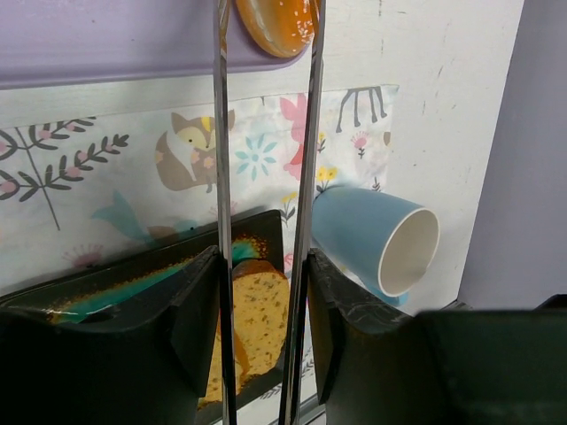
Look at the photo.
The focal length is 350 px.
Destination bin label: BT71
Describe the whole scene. A gripper seen from above reaches over a white surface covered partly by a mat printed with a fox, flowers and leafy sprigs. A pale purple tray with an orange object is at the top, and a black tray with a yellow-orange item is lower down. A light blue cup lies on its side to the right, with a dark area beyond the edge of the white surface.
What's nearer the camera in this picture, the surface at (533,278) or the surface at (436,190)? The surface at (436,190).
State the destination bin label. The destination bin label is BT71.
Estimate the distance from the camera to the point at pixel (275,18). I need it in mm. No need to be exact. 223 mm.
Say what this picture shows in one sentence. A dark two-fingered gripper hangs over a surface with a patterned mat, a light blue cup on its side, a pale purple tray and a black tray holding something yellow-orange.
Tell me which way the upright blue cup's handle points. The blue cup isn't upright; it's lying on its side.
